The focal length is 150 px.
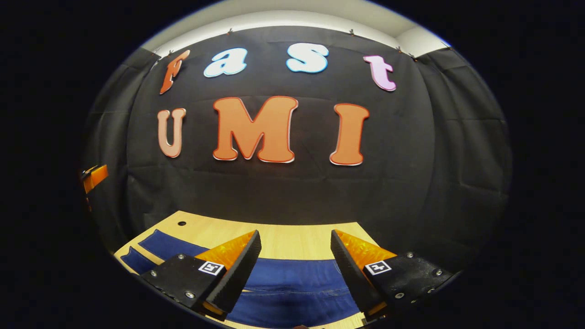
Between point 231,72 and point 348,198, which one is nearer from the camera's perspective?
point 231,72

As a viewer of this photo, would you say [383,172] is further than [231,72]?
Yes

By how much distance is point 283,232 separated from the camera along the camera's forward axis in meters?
0.653

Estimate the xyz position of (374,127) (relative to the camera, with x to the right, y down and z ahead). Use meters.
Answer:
(0.383, -0.219, 0.598)

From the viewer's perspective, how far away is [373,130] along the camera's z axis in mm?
602

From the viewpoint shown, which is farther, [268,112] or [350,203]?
[350,203]

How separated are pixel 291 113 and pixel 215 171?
448 mm

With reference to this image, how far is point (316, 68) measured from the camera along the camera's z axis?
0.516 metres

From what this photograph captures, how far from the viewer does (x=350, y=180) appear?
0.663 m

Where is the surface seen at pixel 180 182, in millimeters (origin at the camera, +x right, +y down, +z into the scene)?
(-609, 88, 623)

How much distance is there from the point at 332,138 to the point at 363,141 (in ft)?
0.508

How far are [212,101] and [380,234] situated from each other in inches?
48.95

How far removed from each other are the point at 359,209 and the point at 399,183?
288 millimetres

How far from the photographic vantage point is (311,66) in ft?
1.682

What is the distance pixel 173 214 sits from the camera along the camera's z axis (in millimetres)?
641

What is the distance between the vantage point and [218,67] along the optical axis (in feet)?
1.592

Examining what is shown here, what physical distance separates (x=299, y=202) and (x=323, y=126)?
406mm

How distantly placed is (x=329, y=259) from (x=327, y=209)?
0.304 m

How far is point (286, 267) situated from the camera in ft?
1.315

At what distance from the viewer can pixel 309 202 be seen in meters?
0.687

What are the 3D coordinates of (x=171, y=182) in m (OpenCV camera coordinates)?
(-0.690, 0.089, 0.616)
